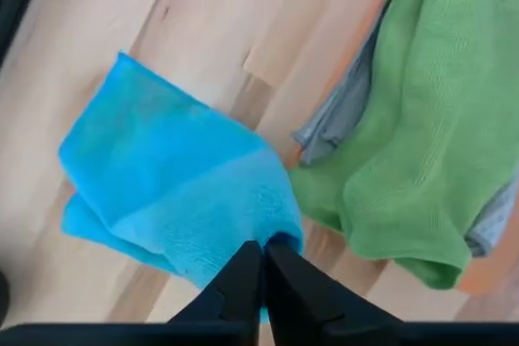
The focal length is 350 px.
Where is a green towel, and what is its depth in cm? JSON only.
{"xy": [469, 62], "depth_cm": 21.6}
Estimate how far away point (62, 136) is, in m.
0.316
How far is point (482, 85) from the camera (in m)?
0.233
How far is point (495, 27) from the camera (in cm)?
22.3
